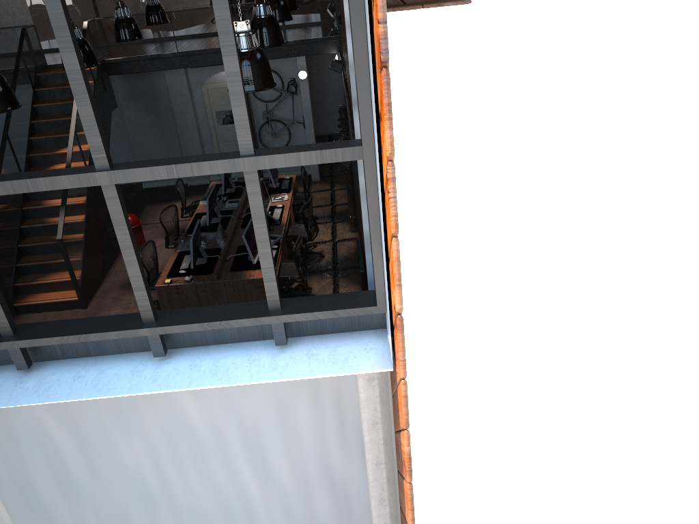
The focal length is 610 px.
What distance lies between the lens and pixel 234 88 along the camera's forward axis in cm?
245

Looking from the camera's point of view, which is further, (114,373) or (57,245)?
(57,245)

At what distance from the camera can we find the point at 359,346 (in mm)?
3056

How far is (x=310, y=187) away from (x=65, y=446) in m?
10.2

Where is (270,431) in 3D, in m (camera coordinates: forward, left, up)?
(3.81, 0.50, -1.07)

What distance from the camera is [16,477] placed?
12.8 ft

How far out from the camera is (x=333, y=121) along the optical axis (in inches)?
663

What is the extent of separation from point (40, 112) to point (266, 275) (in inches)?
400

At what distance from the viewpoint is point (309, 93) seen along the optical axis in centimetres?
1294

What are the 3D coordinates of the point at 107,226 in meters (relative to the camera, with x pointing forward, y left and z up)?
(12.65, 5.06, 0.73)

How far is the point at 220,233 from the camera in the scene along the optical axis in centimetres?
988

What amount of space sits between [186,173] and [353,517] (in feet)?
9.20

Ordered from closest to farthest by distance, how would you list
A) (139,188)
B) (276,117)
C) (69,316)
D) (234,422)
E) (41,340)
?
(41,340) → (234,422) → (69,316) → (276,117) → (139,188)

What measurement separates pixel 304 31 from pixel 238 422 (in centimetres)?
949

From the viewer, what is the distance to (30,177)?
8.51ft

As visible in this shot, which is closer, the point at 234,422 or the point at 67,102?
the point at 234,422

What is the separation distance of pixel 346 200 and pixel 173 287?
16.3 feet

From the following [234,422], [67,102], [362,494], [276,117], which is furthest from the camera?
[276,117]

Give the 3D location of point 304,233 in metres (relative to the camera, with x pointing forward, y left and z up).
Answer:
(10.50, 0.78, 0.50)

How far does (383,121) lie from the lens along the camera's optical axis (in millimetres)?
2105

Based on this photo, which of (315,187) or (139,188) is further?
(139,188)

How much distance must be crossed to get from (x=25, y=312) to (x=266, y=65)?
6890mm

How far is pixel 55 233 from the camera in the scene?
10.3 m
